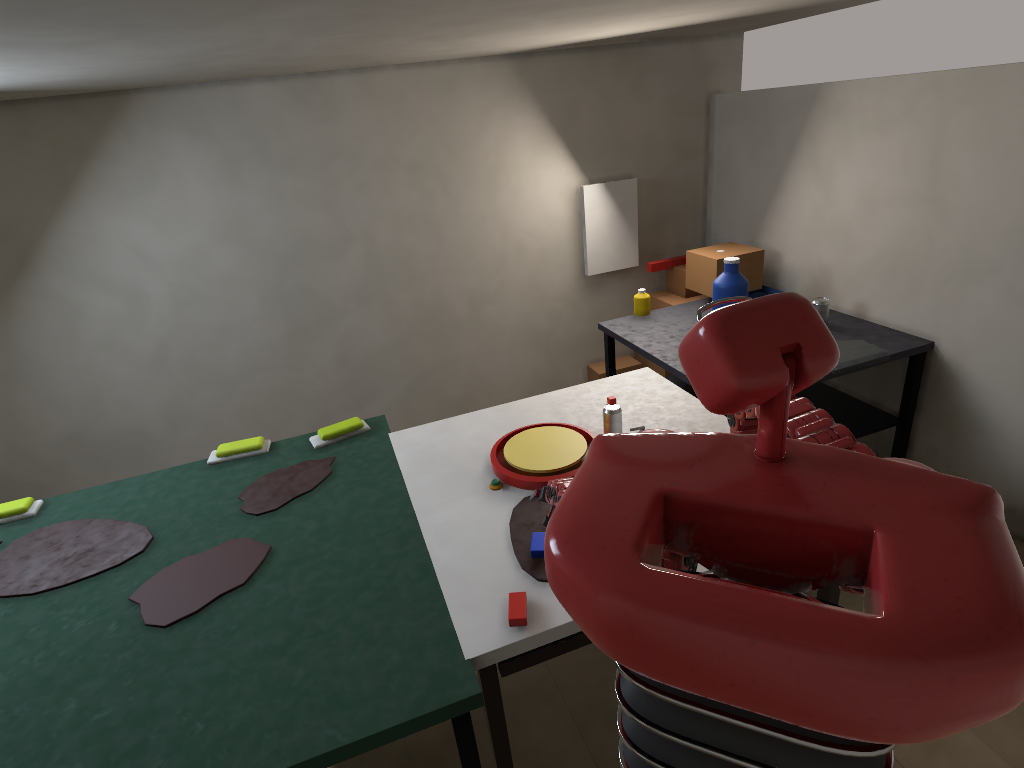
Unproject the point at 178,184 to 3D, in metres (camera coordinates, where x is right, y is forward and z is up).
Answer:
(-1.784, 3.148, 1.067)

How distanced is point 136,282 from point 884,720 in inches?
146.68

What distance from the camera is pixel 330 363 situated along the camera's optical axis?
3.775 metres

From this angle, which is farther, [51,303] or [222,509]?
[51,303]

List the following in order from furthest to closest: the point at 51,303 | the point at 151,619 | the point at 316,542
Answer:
the point at 51,303, the point at 316,542, the point at 151,619

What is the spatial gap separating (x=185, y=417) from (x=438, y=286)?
5.739 ft

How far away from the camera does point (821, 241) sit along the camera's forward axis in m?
3.385

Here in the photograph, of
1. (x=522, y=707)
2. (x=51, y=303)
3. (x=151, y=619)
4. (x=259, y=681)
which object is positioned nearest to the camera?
(x=259, y=681)

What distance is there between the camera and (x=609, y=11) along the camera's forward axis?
2272mm

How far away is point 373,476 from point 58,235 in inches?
88.12

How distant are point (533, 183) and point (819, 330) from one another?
127.88 inches

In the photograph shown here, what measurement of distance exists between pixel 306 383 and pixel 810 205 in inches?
127.19

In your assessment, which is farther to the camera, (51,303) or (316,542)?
(51,303)

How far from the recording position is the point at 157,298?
3312 mm

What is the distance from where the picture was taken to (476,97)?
348.5 cm

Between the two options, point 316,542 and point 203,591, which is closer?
point 203,591

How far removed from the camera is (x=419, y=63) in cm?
332.0

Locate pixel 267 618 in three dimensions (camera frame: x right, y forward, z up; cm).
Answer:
(-71.6, 172.4, -68.7)

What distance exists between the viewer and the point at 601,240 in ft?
13.236

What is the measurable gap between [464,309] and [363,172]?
1050 millimetres

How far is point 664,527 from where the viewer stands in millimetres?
825

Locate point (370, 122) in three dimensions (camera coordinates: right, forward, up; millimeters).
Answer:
(-805, 3346, 1487)

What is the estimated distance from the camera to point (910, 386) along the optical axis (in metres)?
3.004
